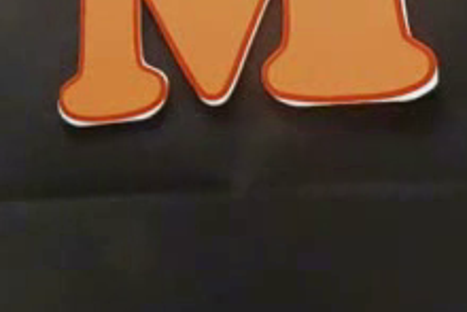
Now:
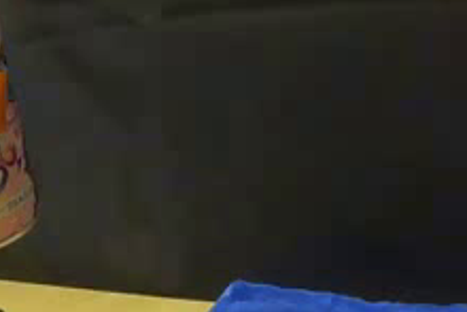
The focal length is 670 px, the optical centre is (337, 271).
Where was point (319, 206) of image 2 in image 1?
out of view
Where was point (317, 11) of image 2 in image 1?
[92, 199]
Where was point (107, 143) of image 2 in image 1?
out of view
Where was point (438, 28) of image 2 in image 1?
[191, 215]
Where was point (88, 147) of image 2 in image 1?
out of view
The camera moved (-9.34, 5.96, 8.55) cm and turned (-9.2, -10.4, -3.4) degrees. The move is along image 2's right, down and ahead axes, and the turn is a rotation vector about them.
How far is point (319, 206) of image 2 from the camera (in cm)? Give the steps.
Match in image 1: out of view, so can't triangulate
Depth by eye ~ 57.0 cm
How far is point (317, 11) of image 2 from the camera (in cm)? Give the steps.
Match in image 1: (92, 199)
Lens distortion: too large to triangulate
Depth by eye ~ 50.7 cm
